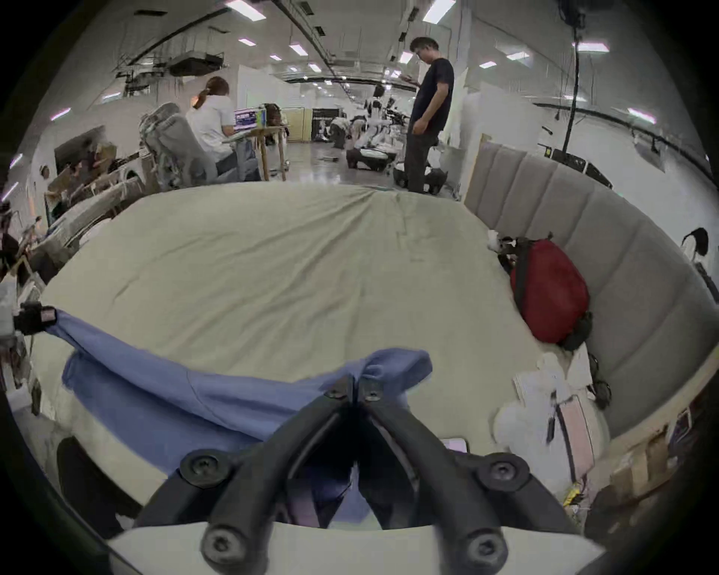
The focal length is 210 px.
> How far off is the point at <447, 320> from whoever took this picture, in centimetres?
around 37.4 cm
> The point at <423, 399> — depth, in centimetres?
around 26.3 cm
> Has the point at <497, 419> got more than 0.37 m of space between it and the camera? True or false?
false
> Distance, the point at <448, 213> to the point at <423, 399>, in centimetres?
around 76.1 cm
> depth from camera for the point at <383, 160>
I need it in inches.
around 123.1 in
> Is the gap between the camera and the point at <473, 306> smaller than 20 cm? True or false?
false
